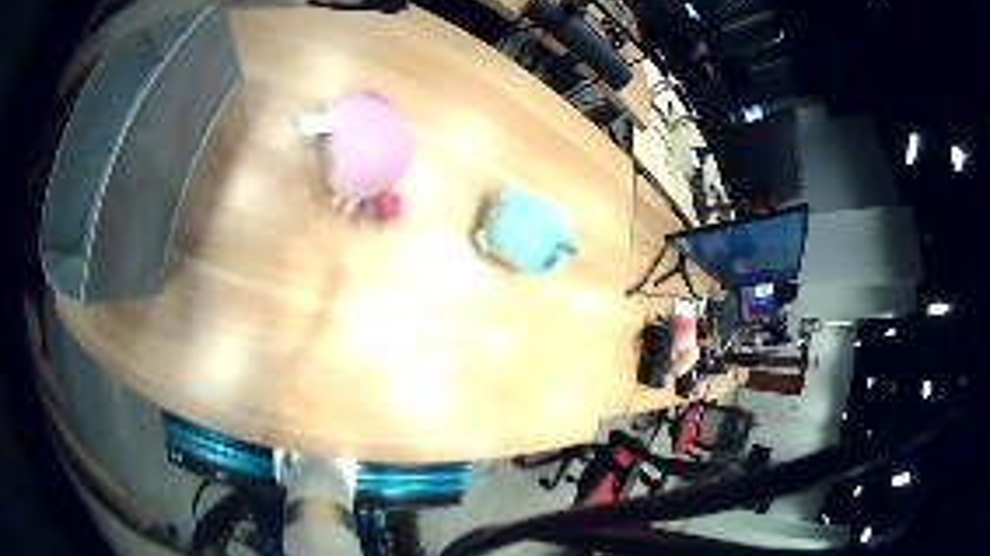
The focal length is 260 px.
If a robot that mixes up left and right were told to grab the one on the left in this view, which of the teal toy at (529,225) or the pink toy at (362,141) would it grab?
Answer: the teal toy
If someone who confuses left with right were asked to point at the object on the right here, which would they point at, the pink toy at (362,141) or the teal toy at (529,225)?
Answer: the pink toy
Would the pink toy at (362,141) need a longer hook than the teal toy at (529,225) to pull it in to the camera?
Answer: no
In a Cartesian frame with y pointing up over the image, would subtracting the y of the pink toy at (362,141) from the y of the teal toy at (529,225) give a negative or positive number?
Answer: negative
